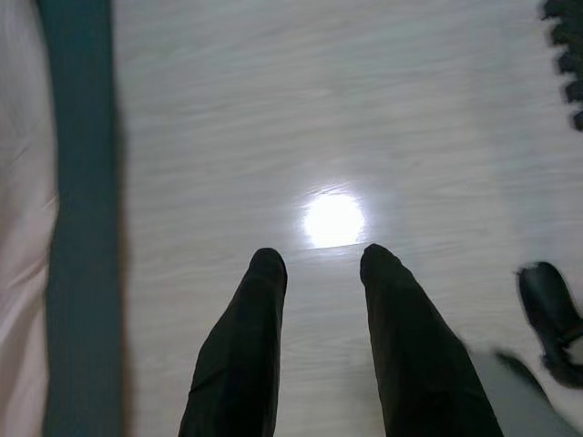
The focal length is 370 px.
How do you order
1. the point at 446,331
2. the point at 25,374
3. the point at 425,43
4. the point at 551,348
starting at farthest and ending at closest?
the point at 425,43 → the point at 551,348 → the point at 25,374 → the point at 446,331

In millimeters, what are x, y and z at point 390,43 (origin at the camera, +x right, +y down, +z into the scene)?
(205, -376, 787)

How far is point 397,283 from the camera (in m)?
0.08

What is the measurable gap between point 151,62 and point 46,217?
52.4cm

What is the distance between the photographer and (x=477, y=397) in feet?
0.20

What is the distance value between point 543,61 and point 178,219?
0.75 meters

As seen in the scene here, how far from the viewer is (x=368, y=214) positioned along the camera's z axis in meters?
0.65

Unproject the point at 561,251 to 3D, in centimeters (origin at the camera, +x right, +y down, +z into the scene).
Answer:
(42.5, 5.0, 58.8)

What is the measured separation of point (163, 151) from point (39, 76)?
0.33 metres

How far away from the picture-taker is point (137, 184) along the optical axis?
80.3 cm

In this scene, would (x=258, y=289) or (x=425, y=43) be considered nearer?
(x=258, y=289)

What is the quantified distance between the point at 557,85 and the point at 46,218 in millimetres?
820

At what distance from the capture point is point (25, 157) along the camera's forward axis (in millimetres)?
447

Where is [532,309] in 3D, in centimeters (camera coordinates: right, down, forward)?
(37.1, 14.0, 57.6)

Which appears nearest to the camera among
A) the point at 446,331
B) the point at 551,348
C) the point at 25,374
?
the point at 446,331

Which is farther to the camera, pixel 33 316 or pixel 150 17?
pixel 150 17

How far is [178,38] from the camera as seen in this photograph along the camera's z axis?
840 millimetres

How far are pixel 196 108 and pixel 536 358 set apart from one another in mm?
781

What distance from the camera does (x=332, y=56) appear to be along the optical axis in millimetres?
789

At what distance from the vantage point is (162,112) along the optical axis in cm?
82.2

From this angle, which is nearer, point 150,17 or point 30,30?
point 30,30

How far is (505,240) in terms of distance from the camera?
612mm

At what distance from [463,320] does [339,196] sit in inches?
11.47
